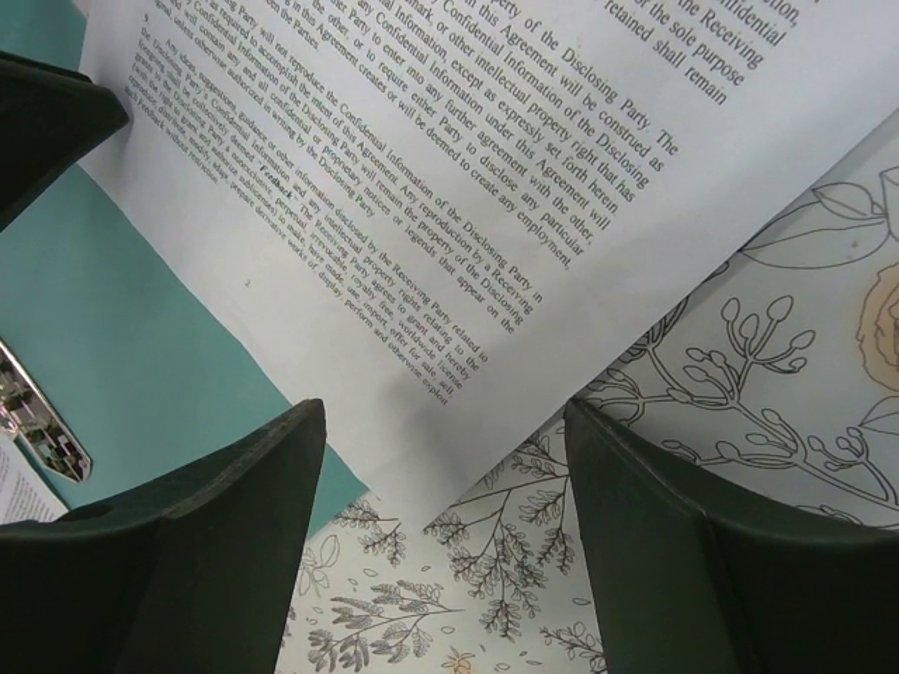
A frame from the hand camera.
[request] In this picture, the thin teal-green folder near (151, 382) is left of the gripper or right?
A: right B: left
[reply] B
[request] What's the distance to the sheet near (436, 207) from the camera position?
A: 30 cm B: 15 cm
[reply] B
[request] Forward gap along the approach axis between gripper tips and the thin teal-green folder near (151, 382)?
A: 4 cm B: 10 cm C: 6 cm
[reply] C
